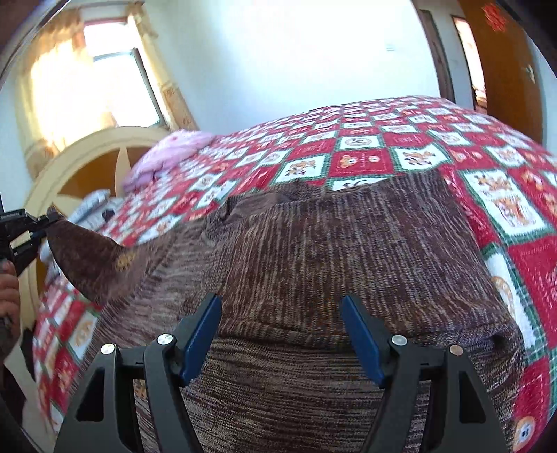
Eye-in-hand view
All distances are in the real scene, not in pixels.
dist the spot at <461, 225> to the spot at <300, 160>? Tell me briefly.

About 290mm, straight-line.

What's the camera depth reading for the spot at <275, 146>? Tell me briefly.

Somewhere near 556mm.

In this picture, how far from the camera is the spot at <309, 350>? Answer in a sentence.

I'd estimate 111mm.

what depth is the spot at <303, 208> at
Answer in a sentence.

Its depth is about 212mm.

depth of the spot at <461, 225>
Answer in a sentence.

That's 128mm.

